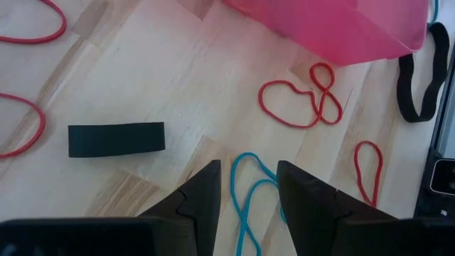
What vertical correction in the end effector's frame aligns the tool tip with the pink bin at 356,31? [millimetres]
It's 67 mm up in the gripper's frame.
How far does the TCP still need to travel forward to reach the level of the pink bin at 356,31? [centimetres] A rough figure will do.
Approx. 10 cm.
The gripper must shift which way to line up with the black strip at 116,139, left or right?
It's left for the black strip at 116,139.
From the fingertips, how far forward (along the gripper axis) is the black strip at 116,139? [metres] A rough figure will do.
Roughly 0.03 m ahead of the tips.
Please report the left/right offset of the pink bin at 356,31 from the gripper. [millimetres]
Around 88 mm right.
